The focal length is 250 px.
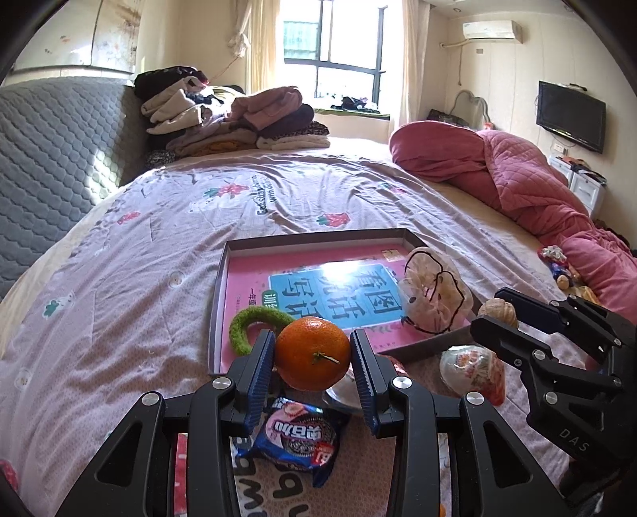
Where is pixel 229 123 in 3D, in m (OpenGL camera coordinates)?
(-0.448, 0.784, -1.060)

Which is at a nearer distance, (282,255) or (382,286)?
(382,286)

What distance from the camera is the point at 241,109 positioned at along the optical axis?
101.7 centimetres

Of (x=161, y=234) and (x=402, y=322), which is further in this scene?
(x=161, y=234)

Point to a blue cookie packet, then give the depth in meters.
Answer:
(297, 438), 0.146 meters

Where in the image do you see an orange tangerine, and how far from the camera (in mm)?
[313,353], 106 mm

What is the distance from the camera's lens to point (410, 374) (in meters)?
0.211

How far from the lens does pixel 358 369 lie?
0.096 meters

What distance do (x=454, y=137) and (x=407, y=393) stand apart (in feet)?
3.229

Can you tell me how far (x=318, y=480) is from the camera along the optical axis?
12.2cm

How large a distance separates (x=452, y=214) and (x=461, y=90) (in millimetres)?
3148

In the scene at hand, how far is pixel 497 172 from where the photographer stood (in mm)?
608

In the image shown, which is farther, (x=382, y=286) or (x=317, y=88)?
(x=317, y=88)

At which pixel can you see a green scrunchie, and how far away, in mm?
(243, 324), 240 mm

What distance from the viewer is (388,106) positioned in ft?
8.557

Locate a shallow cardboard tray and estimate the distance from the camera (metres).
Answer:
(319,237), 0.383 metres

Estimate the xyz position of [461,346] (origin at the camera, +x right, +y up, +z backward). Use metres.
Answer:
(0.139, -0.070, -0.195)

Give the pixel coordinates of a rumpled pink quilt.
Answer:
[510,183]

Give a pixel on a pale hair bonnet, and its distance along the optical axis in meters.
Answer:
(434,294), 0.264 meters

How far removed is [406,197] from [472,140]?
48.3cm

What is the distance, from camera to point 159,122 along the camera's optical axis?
0.900 metres

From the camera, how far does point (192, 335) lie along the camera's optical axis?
0.788ft

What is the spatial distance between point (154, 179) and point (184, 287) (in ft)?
2.102
